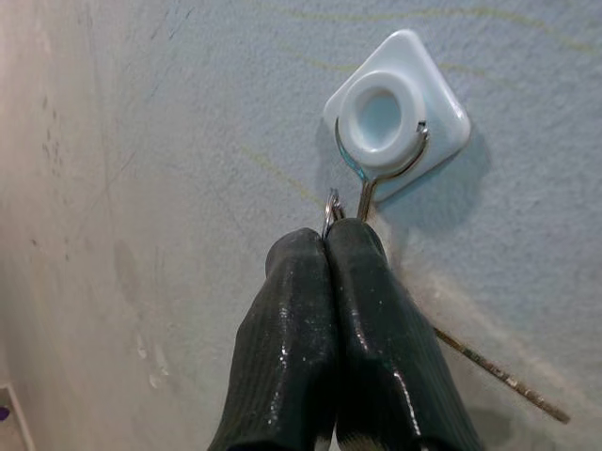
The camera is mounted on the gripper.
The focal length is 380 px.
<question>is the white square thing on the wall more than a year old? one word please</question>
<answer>unknown</answer>
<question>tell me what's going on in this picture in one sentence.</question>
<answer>two black gripper fingers are holding a thin piece of metal wire next to a white square hook or knob on a scuffed, pale blue wall.</answer>
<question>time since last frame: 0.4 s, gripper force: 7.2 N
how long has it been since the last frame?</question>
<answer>0.4 seconds</answer>
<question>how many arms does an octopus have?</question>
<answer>an octopus has eight arms.</answer>
<question>Is it point (567, 432) or point (297, 143) that's farther from the camera?</question>
<answer>Point (297, 143)</answer>
